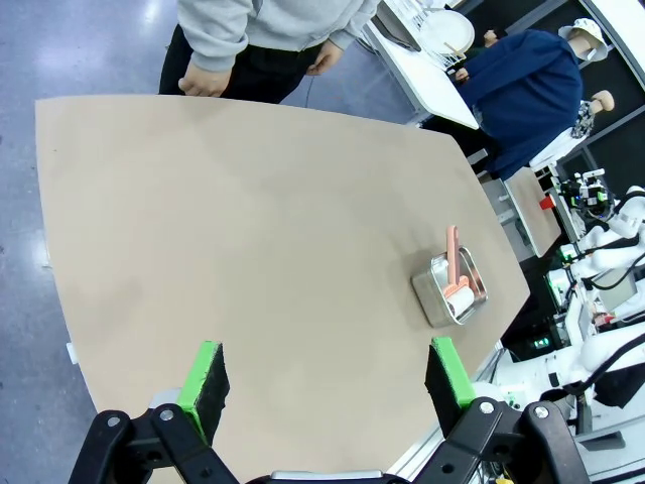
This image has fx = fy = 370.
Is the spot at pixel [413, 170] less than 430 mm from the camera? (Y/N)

N

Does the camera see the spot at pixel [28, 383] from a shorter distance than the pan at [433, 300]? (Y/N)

N

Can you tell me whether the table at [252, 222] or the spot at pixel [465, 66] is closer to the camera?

The nearer one is the table at [252, 222].

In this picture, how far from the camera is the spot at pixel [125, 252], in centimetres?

About 33.9 cm.

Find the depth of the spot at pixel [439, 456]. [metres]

Around 0.079 m.

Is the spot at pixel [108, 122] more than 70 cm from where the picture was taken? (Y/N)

N

